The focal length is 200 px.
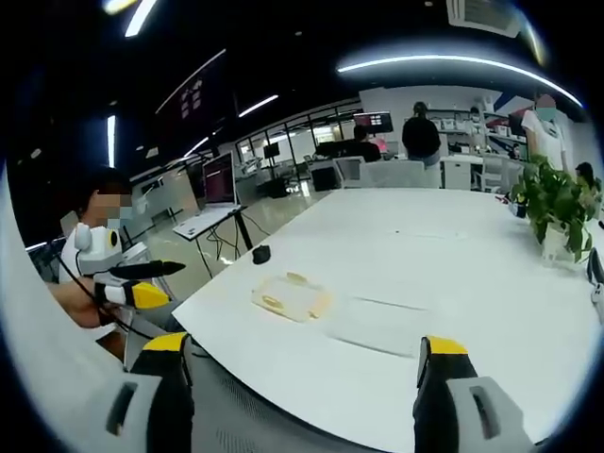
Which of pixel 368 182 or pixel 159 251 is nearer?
pixel 368 182

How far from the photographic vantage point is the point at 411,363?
0.230 m

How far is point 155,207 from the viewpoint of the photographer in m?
4.266

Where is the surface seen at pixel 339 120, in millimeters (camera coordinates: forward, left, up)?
(4507, -959, 3149)

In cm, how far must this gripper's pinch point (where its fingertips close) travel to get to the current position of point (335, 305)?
28.8

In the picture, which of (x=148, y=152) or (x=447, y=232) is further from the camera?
(x=148, y=152)

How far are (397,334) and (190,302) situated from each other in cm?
55.0

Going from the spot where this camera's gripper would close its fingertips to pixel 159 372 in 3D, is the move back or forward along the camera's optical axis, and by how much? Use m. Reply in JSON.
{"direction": "back", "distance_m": 0.070}

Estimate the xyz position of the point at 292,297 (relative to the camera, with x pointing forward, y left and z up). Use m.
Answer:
(0.452, 0.025, -0.136)

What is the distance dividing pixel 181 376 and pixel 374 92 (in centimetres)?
533.4

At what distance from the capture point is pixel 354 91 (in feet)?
12.786

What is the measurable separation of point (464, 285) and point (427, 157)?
218.6cm

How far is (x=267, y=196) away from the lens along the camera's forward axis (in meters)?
5.029

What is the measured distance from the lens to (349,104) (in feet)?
13.888

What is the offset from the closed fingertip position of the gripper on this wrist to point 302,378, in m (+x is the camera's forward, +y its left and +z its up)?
(0.132, 0.012, -0.166)

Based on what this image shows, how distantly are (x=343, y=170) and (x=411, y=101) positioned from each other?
328.2cm

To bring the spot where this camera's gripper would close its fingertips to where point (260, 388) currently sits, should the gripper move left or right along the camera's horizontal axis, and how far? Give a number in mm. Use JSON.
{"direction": "left", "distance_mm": 81}

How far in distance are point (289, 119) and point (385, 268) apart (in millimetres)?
5500

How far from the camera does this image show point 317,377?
256 mm

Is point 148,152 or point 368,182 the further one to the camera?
point 148,152

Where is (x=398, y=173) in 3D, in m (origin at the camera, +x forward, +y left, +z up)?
(1.106, -0.606, 0.421)

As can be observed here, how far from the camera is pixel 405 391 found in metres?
0.193

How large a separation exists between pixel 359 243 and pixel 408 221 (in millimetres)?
237

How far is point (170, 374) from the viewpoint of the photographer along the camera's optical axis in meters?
0.060

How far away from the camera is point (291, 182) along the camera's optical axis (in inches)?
199.27

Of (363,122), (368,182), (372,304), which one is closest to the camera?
(372,304)

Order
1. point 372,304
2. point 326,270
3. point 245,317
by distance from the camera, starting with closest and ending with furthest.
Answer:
point 372,304
point 245,317
point 326,270
